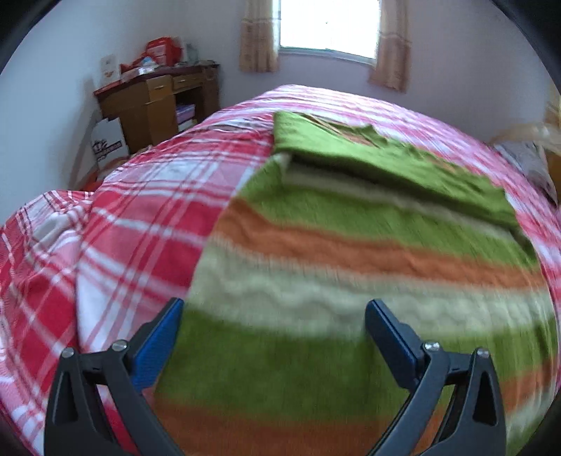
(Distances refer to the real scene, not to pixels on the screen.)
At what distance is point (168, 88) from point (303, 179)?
1.60 m

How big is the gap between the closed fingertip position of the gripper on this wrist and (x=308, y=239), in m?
0.04

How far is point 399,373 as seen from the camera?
0.211 feet

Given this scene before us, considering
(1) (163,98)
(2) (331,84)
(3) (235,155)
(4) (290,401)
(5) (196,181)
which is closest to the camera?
(4) (290,401)

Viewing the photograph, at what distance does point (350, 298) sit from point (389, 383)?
2.26 inches

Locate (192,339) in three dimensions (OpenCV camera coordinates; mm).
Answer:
(-41, 52, 97)

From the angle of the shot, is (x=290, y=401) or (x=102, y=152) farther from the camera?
(x=102, y=152)

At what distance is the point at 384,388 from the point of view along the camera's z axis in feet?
0.27

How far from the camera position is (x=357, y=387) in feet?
0.28

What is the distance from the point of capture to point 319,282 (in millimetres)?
124

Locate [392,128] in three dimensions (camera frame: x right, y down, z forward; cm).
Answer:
(31.5, -28.8, 45.0)

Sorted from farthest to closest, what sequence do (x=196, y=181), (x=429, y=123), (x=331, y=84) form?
(x=331, y=84), (x=429, y=123), (x=196, y=181)

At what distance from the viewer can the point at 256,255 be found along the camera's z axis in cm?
12.8

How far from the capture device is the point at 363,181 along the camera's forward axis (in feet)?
0.64

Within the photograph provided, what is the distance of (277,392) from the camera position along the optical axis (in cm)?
8.6

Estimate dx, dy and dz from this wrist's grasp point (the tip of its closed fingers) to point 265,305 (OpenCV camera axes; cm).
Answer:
(-0.4, 0.1, -1.9)

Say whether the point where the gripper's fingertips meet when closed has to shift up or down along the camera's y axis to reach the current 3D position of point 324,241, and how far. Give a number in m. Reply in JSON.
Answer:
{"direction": "up", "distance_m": 0.033}

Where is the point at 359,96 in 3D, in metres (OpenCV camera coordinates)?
(0.494, -0.811, 0.968)

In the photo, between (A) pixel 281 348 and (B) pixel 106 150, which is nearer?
(A) pixel 281 348

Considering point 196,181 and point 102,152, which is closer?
point 196,181

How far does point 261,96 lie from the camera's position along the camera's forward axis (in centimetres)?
69.0

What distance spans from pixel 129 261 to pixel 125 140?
1.67 m

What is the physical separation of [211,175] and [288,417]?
7.82 inches

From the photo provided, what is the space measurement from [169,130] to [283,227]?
1634 mm

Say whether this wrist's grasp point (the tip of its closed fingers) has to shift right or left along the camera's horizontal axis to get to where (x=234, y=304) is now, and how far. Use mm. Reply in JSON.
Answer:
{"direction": "left", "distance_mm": 20}

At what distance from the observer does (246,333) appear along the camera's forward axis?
103mm

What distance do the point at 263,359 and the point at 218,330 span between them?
27 mm
